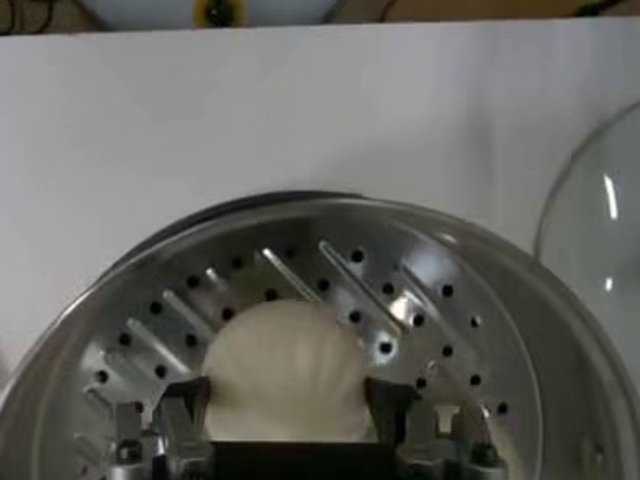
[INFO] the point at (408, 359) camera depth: 29.5cm
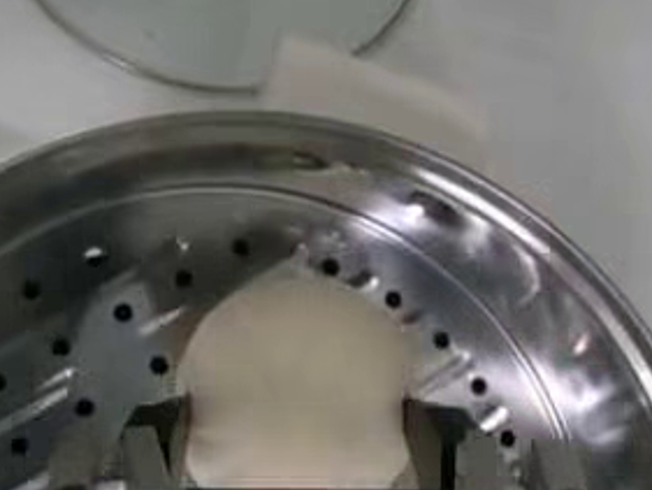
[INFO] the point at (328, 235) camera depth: 28.6cm
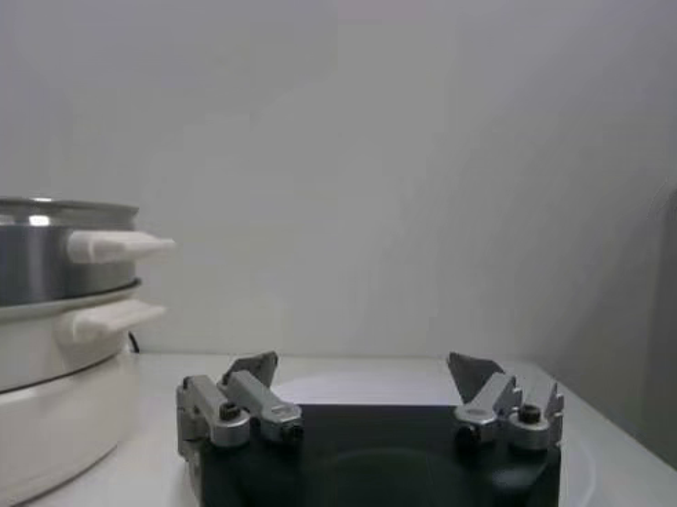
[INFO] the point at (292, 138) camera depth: 71.6cm
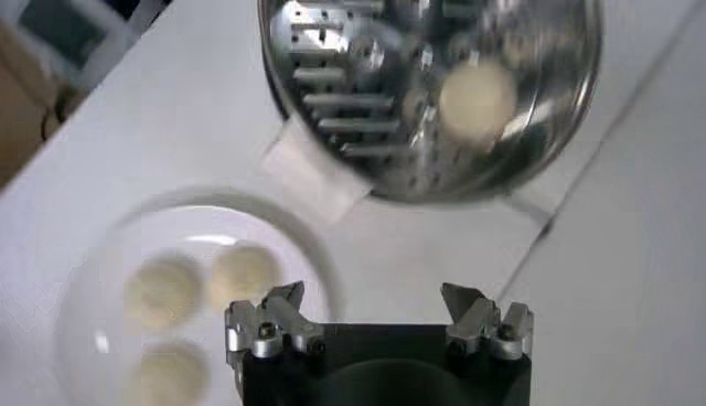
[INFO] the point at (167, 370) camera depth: 42.7cm
